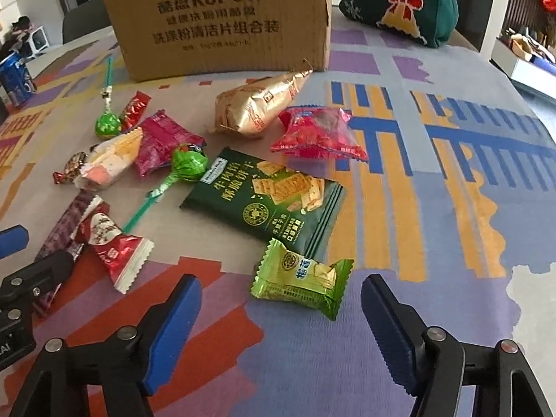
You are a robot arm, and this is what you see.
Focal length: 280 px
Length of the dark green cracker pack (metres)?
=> around 0.083 metres
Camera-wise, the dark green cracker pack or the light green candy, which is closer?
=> the light green candy
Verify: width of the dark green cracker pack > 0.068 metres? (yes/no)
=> no
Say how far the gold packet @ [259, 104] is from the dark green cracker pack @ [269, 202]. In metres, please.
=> around 0.064 metres
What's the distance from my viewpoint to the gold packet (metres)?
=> around 0.167 metres
